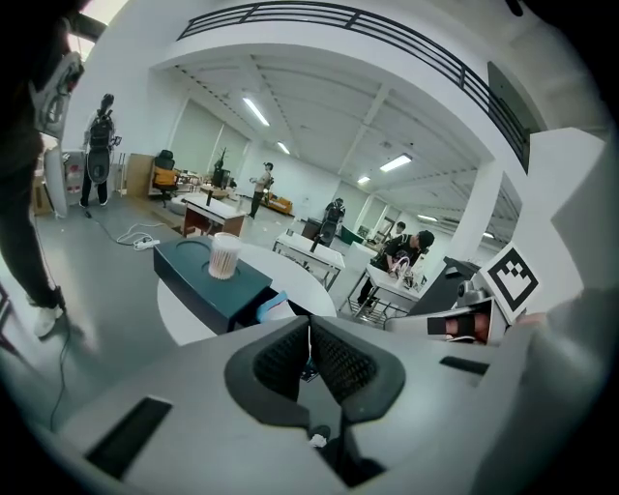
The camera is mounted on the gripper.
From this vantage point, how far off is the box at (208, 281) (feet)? 0.8 feet.
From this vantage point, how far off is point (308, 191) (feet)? 17.9 feet.
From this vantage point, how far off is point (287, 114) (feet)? 9.6 feet.
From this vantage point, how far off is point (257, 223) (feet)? 13.5 feet.
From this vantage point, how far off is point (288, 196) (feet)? 18.4 feet.
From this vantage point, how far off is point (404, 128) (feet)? 5.9 feet.
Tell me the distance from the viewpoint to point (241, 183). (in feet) 18.5 feet.
